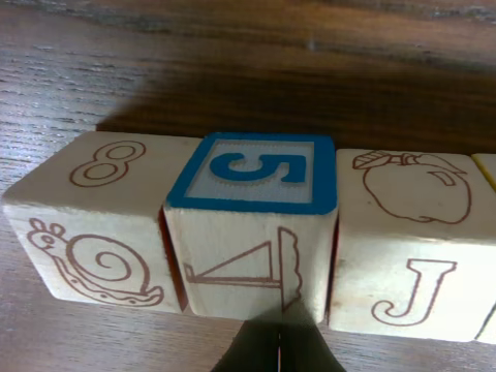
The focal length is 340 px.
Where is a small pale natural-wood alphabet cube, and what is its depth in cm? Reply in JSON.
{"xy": [82, 207], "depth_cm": 6.1}
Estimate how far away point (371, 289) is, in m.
0.07
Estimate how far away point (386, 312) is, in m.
0.07
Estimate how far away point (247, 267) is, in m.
0.06
